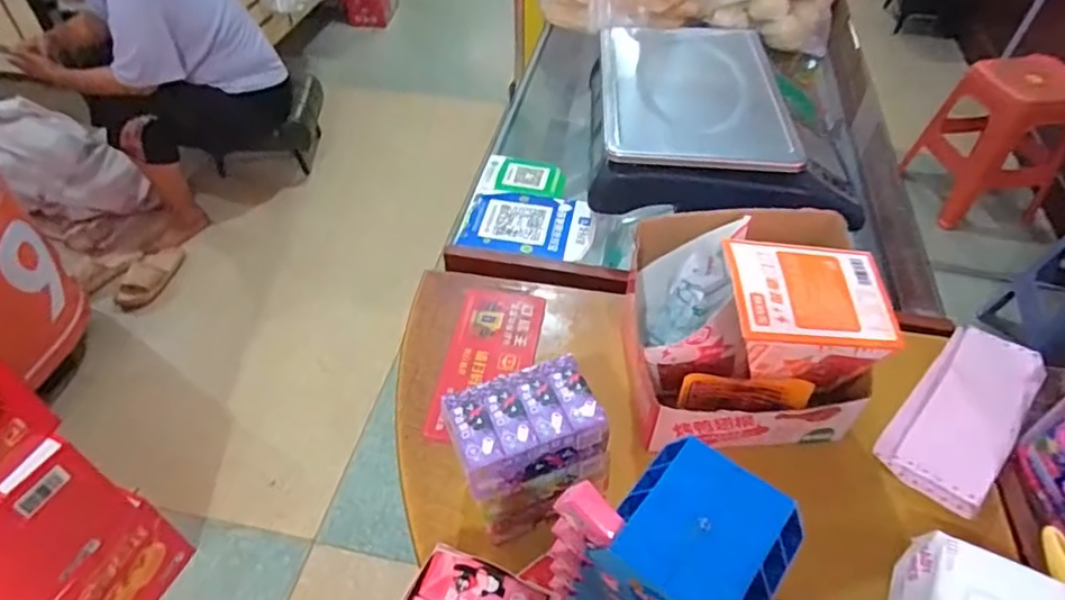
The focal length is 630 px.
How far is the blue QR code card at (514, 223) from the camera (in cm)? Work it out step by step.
Edges: (463, 217), (592, 233)
Actual span ≈ 16.9 cm
Apparent span = √((592 - 463)² + (233 - 217)²) = 130 px
Distance from the camera = focal length · actual span / apparent span = 630 · 16.9 / 130 = 81.9 cm
